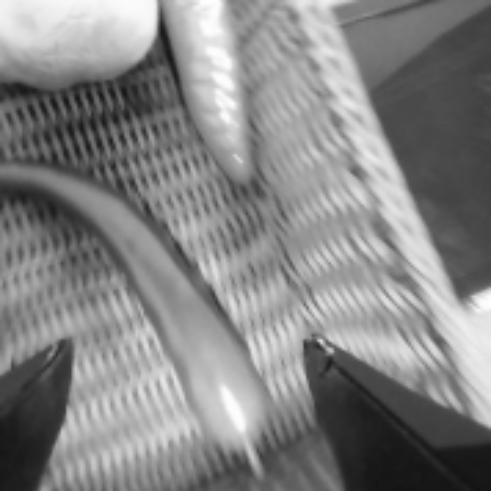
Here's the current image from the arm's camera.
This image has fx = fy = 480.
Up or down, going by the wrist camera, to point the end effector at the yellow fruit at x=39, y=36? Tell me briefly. Up.
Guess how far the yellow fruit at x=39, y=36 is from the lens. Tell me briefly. Estimated at 17.9 centimetres.
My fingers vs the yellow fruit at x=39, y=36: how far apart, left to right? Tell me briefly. 5.6 centimetres to the left, more or less.
